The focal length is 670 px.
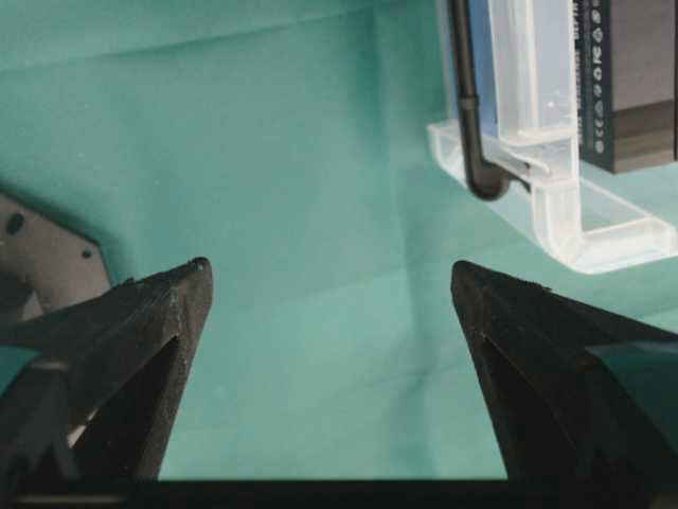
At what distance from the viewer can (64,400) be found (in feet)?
0.305

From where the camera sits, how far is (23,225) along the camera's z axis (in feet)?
1.190

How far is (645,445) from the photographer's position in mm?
89

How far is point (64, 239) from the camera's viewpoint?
1.206 ft

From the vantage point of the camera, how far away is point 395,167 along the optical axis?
1.302 ft

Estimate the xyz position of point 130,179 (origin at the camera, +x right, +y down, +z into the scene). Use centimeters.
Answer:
(-10.9, -3.9, 37.5)

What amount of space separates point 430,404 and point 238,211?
0.188m

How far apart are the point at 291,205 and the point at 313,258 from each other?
3.6 cm

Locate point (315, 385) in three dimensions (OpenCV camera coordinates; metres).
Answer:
(-0.007, 0.088, 0.437)

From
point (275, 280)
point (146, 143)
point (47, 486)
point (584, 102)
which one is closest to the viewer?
point (47, 486)

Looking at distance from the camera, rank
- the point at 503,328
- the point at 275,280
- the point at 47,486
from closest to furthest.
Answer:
1. the point at 47,486
2. the point at 503,328
3. the point at 275,280

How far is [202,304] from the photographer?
15.9 cm

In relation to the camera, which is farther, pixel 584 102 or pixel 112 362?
pixel 584 102

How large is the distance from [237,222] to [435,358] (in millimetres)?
161

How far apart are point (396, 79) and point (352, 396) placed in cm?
20.4

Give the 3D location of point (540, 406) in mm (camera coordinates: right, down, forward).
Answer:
(42, 31, 131)

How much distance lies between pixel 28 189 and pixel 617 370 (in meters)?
0.344

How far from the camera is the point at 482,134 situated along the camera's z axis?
0.311m

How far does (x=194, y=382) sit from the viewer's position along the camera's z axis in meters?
0.422

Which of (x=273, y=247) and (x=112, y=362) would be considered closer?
(x=112, y=362)

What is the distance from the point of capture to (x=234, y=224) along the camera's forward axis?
0.392 meters

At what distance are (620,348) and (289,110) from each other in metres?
0.297

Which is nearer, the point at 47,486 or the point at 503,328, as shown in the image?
the point at 47,486
